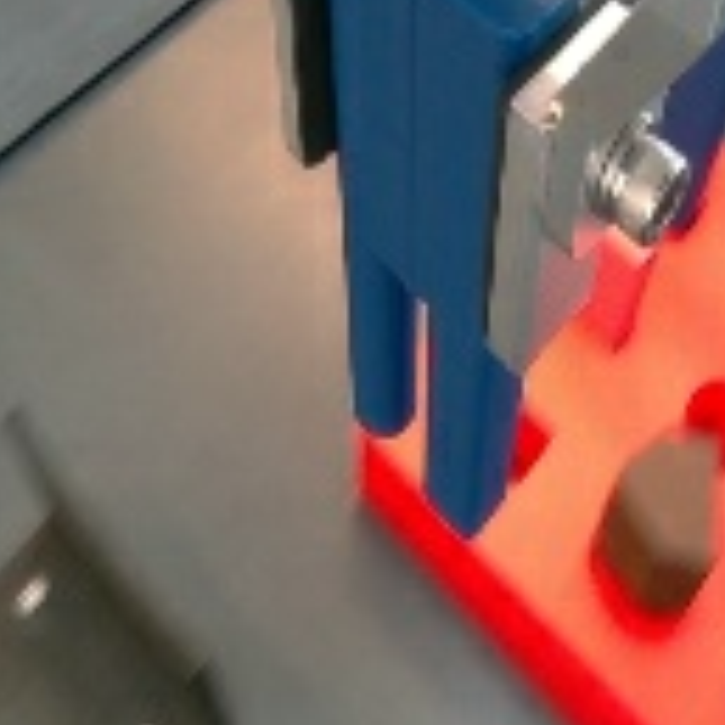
The spot at <519, 649> and the spot at <452, 25>: which of them is farther from the lens?
A. the spot at <452, 25>
B. the spot at <519, 649>
=> B.
quick check: the spot at <334, 660> or the spot at <407, 283> closer to cam?
A. the spot at <334, 660>
B. the spot at <407, 283>
=> B.
distance camera the spot at <289, 53>
A. 3 cm
B. 7 cm
C. 2 cm
D. 14 cm
=> D.
From this vantage point, how far off is the spot at <328, 649>?
A. 175 cm
B. 84 cm
C. 40 cm
D. 367 cm
=> C.
Determine the distance from the spot at <334, 660> to the spot at <407, 283>.
A. 27 cm
B. 16 cm
=> A.
Depth reading at the spot at <340, 463>?
A. 109 cm
B. 172 cm
C. 69 cm
D. 44 cm
=> D.
